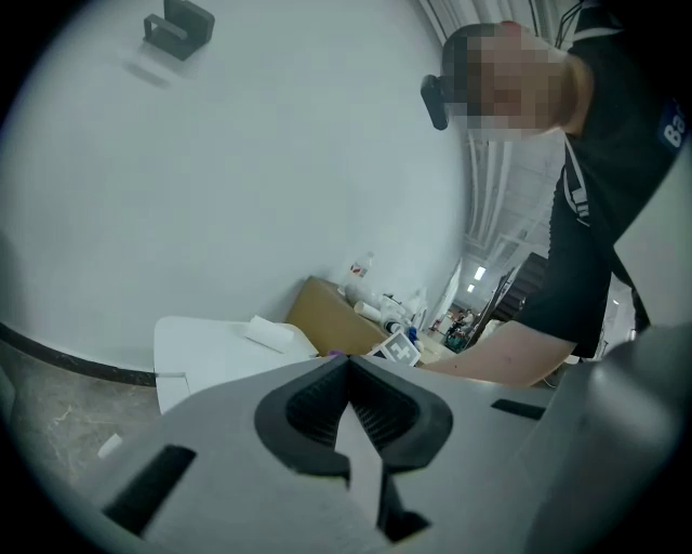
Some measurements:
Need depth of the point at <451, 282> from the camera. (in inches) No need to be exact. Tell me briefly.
The point at <451, 282> is at a depth of 142 in.

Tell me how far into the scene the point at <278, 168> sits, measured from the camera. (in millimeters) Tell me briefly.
The distance from the camera to the point at <278, 168> is 406 mm.

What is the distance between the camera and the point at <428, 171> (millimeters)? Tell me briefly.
Along the camera's viewing axis, the point at <428, 171> is 971 mm out.

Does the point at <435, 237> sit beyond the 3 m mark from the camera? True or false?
false

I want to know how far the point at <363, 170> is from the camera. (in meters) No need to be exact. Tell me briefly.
Along the camera's viewing axis, the point at <363, 170> is 0.62 m out.

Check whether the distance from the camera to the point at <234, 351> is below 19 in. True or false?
true

